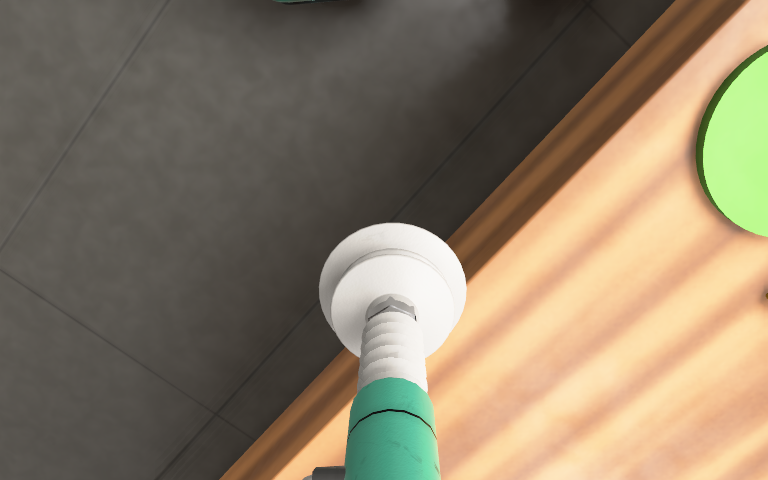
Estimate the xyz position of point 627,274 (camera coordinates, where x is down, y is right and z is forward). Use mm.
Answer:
(18, 130, 332)

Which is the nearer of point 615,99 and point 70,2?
point 615,99

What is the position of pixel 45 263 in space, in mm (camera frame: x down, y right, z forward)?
(51, -736, 1354)

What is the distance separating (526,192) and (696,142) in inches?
3.48

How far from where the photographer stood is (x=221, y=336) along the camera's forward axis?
4.627ft

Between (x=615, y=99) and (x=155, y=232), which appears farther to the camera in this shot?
(x=155, y=232)

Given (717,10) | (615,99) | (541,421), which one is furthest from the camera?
(541,421)

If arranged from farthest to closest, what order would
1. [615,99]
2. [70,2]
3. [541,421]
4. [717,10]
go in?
[70,2] > [541,421] > [615,99] > [717,10]

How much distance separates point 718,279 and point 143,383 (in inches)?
54.49

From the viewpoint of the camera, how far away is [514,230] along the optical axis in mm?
329

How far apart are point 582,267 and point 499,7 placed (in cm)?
94.3

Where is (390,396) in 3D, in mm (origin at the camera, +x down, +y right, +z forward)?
(31, 1, 123)

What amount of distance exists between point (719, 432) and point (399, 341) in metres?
0.30

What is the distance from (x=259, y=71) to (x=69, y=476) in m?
1.12

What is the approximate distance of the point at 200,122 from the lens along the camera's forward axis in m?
1.24

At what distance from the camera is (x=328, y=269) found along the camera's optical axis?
0.610 feet

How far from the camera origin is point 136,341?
1418 mm

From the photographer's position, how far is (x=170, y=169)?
4.183ft

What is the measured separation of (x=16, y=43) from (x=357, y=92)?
658 millimetres

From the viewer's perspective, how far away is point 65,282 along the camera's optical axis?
1.37 metres

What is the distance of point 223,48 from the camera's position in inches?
46.82

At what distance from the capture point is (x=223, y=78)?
1.21 m

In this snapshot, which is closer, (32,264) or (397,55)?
(397,55)
